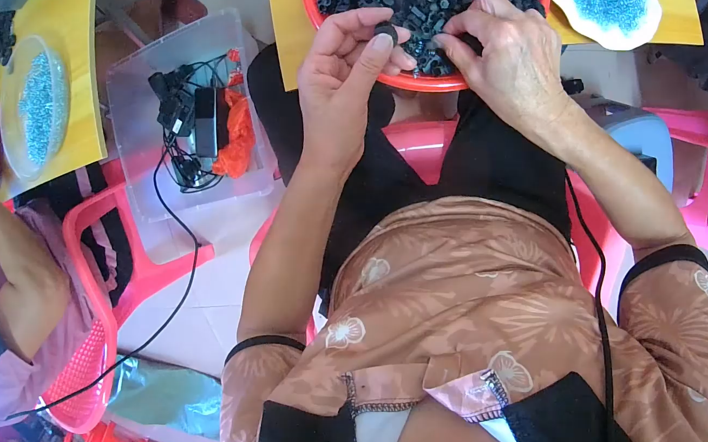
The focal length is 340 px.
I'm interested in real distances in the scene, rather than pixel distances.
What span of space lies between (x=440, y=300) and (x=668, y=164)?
25.36 inches

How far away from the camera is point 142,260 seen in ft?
2.116

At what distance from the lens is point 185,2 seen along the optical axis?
0.675 meters

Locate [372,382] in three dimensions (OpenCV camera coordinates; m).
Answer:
(0.008, 0.106, 0.203)

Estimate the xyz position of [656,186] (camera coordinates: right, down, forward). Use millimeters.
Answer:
(275, -24, 214)

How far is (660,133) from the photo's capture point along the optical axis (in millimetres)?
472

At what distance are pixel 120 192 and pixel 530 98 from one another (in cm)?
74.6

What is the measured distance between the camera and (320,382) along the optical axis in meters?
0.226

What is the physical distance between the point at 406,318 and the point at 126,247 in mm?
632

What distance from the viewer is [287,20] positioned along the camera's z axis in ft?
0.941

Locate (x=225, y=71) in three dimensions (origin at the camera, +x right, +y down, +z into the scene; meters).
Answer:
(-0.257, -0.275, 0.567)

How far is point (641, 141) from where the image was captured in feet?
1.583

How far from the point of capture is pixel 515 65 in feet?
0.656

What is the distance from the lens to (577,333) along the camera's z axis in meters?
0.200

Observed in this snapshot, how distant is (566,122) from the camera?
0.708 feet
